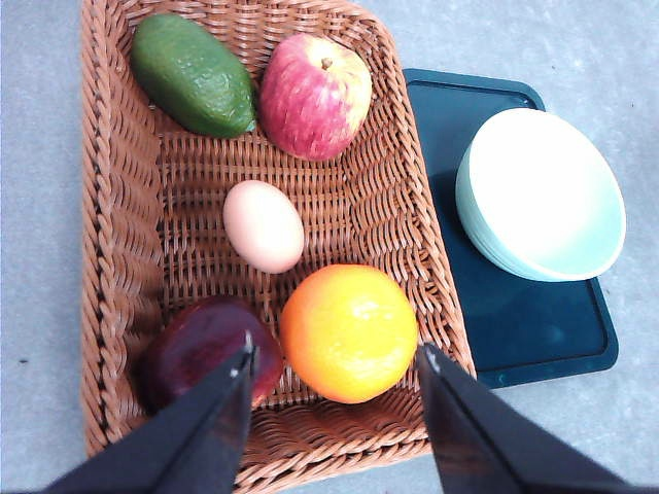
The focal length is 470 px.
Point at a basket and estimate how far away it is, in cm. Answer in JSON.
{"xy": [124, 205], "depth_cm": 24.6}
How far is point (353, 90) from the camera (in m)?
0.287
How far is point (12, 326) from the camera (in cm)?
25.4
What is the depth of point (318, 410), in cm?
27.6
